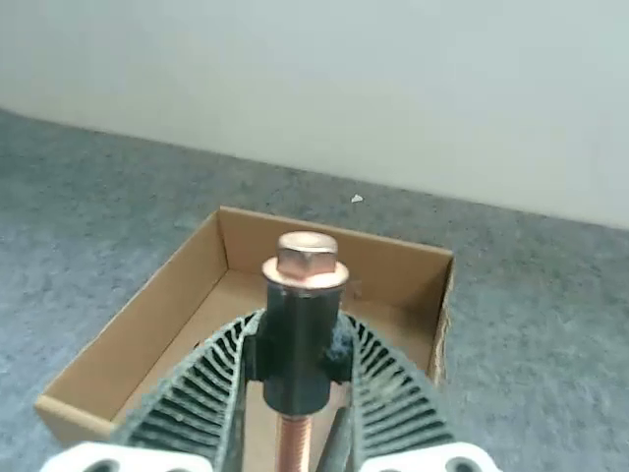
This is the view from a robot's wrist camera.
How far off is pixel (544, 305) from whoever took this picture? 0.289 metres.
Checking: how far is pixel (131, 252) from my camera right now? 0.346 metres.
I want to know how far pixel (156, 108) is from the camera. 0.473 metres.
